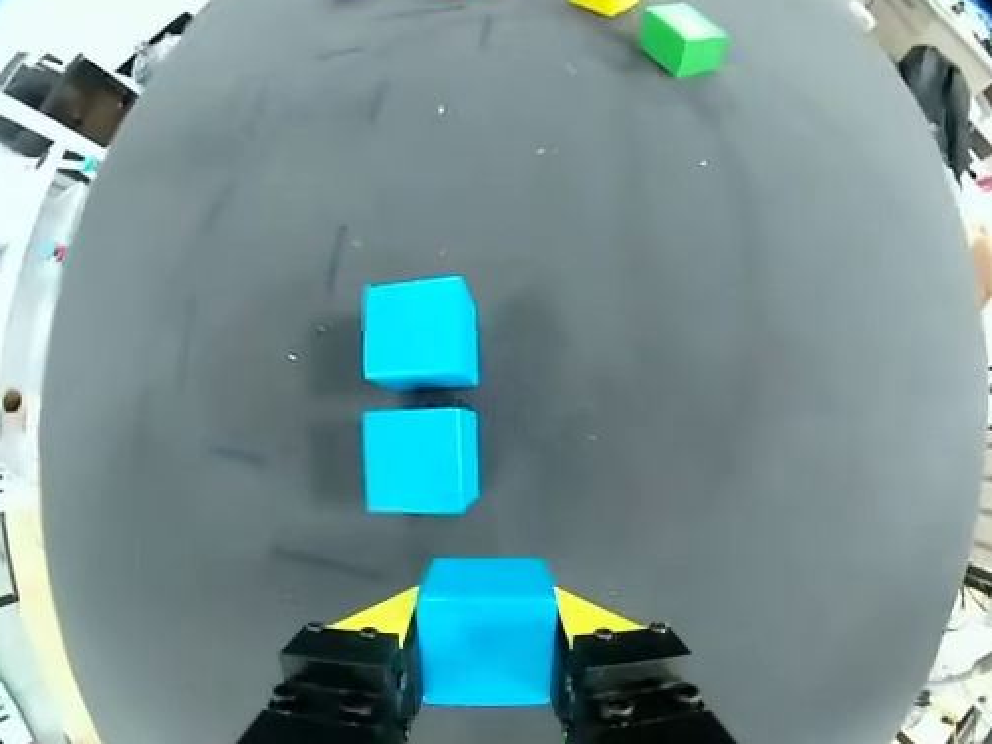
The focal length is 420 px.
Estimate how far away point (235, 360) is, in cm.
15.9
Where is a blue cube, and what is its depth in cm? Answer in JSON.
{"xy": [419, 322], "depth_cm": 11.9}
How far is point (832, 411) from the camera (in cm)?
12.9
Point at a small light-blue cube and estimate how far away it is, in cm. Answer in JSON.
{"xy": [419, 451], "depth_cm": 11.9}
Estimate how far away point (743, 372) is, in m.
0.135
